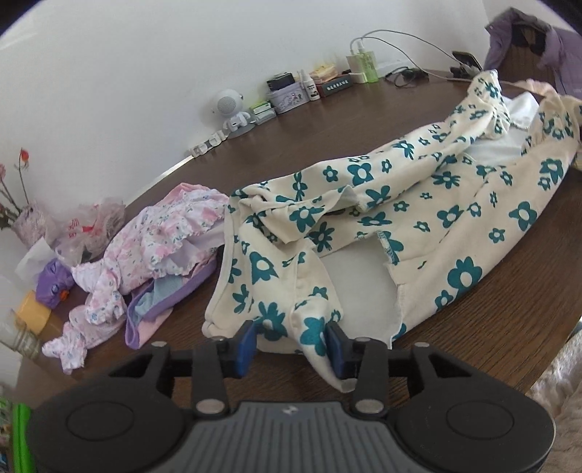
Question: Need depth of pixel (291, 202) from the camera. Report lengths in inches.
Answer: about 8.3 in

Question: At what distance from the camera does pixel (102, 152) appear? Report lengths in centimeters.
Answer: about 57.0 cm

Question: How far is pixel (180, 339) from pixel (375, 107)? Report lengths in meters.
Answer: about 0.505 m

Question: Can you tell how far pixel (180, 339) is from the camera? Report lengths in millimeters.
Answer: about 240 mm

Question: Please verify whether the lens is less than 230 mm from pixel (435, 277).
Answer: yes

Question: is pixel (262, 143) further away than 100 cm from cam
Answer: no

